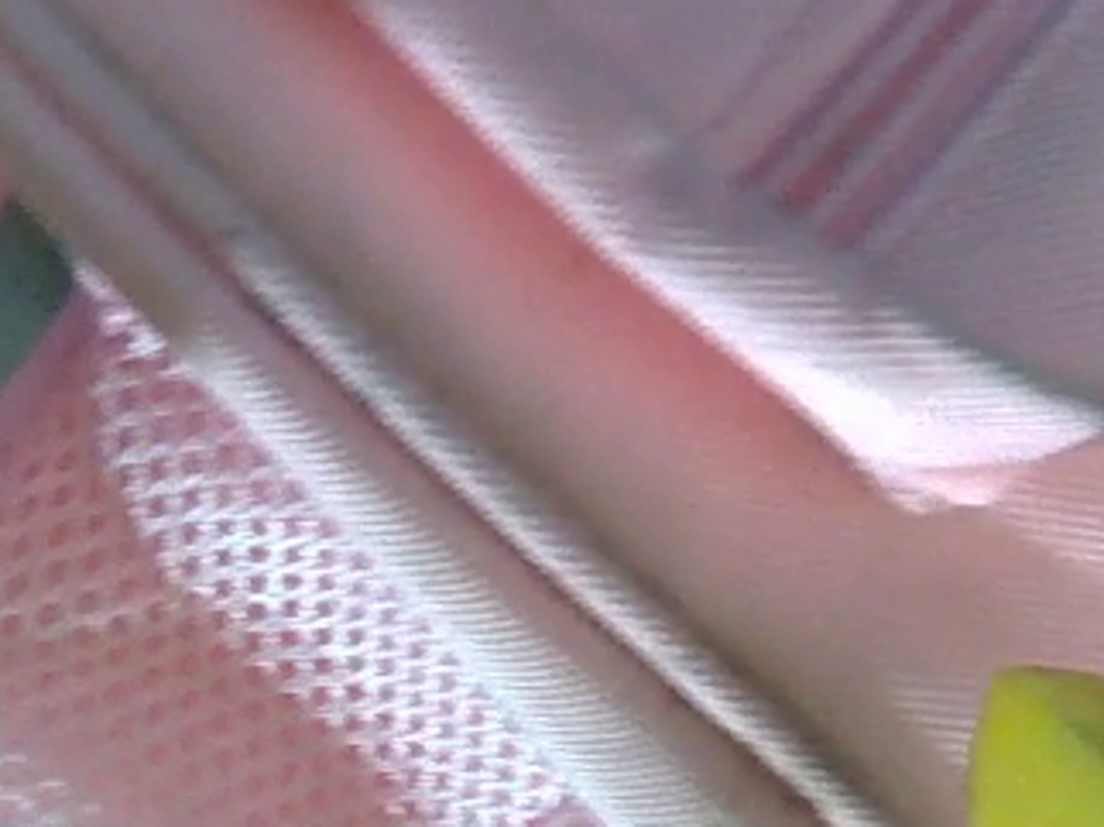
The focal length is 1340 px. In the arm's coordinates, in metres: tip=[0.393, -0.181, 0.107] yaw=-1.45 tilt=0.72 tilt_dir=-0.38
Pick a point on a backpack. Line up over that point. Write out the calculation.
Backpack: pixel (73, 108)
Where the gripper would land: (365, 685)
Error right in the picture: about -0.027 m
Error up in the picture: about 0.045 m
Picture right, in the arm's axes = (cos(yaw), sin(yaw)) = (cos(-1.45), sin(-1.45)) = (0.121, -0.993)
Picture up, in the arm's axes = (-sin(yaw), cos(yaw)) = (0.993, 0.121)
Move = error right * picture right + error up * picture up = -0.027 * (0.121, -0.993) + 0.045 * (0.993, 0.121) = (0.041, 0.032) m
New position = tip + move = (0.393, -0.181) + (0.041, 0.032) = (0.434, -0.149) m
Distance to move = sqrt(0.041^2 + 0.032^2) = 0.052 m
Lined up before moving (within 0.02 m)? 0.052 >= 0.02, so no
